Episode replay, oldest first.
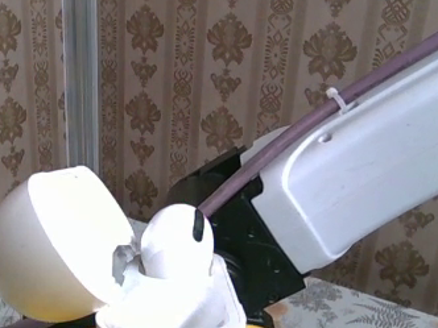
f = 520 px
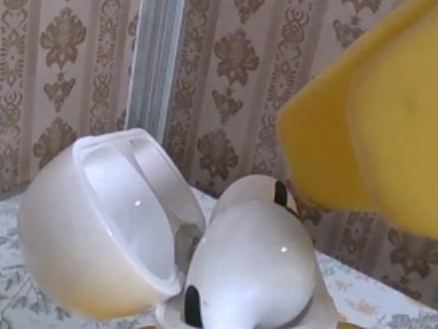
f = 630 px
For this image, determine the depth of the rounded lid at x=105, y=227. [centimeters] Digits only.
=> 6
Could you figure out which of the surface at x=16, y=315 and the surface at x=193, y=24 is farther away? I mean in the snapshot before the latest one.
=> surface at x=193, y=24
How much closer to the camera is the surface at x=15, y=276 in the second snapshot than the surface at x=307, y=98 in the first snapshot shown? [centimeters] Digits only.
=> 14
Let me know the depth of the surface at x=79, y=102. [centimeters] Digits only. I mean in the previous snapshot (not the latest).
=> 86
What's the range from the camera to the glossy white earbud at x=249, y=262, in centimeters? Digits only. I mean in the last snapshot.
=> 7
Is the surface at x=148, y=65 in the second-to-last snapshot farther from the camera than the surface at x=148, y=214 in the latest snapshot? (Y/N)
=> Y
